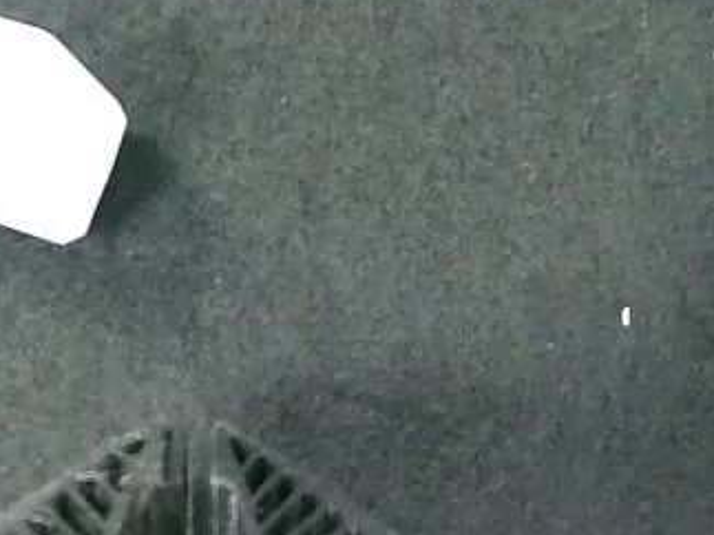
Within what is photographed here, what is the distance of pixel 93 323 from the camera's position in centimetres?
15.4

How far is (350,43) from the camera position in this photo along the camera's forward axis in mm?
159

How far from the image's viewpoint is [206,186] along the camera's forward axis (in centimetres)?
15.6

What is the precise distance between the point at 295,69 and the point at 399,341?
0.149ft

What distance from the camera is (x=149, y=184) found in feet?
0.51

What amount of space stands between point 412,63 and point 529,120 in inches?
0.79

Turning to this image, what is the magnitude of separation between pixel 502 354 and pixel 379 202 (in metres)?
0.03

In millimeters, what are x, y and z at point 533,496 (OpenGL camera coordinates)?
(27, -35, -156)

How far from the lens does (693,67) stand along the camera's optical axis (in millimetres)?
161

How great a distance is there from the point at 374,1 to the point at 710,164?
57mm

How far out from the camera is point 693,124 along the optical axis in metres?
0.16

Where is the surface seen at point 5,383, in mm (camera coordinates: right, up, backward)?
(-55, -18, -152)

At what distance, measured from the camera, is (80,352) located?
0.15 m

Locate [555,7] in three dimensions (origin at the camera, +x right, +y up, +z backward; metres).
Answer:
(0.030, 0.040, -0.161)

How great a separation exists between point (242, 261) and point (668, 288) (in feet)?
0.21

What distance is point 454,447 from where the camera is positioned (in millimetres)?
155

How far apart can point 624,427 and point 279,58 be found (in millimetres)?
78

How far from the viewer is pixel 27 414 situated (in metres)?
0.15
